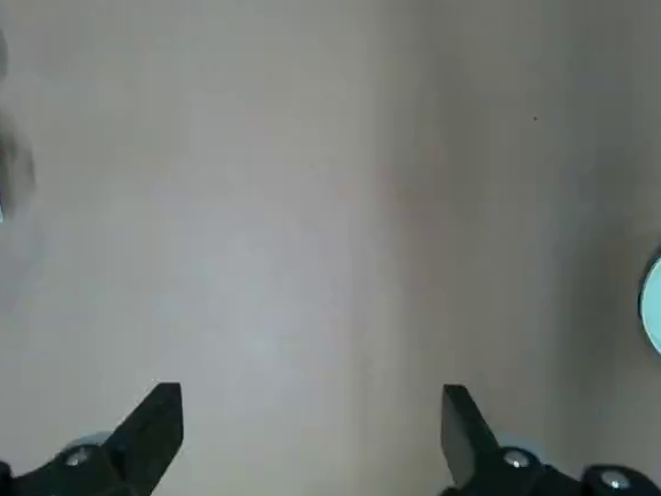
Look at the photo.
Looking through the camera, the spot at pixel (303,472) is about 64 centimetres away.
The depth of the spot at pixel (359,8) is 56 centimetres.
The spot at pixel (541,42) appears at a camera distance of 56 centimetres.
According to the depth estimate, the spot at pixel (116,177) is 60 centimetres from the camera.
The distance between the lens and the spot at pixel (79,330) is 62 centimetres.
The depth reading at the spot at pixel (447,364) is 62 centimetres.
